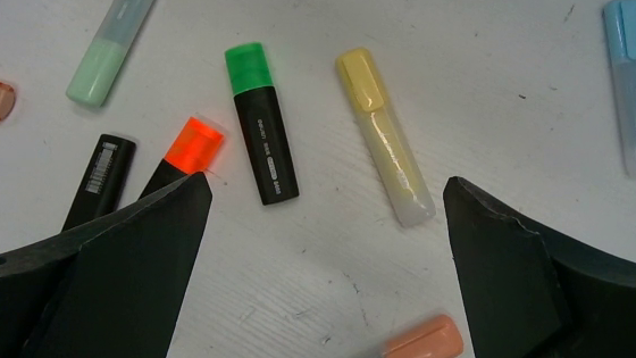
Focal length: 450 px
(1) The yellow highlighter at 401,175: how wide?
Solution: 0.023 meters.
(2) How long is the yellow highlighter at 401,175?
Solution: 0.116 meters.
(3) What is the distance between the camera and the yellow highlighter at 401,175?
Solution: 0.271 meters.
